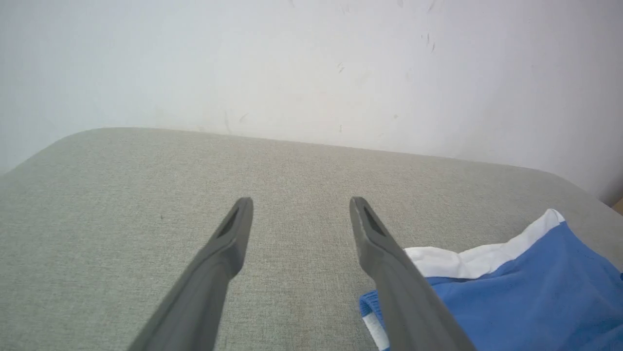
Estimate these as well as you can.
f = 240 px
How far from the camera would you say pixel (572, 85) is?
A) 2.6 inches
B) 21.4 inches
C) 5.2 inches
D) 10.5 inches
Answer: B
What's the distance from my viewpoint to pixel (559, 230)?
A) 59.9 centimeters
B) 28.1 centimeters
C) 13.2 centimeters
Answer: B
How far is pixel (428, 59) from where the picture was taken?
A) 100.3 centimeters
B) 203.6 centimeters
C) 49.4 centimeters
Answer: C
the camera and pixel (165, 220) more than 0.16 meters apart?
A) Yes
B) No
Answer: A
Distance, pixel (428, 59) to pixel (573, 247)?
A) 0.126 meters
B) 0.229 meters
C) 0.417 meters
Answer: C
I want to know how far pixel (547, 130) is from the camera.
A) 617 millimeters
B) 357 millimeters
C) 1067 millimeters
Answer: A
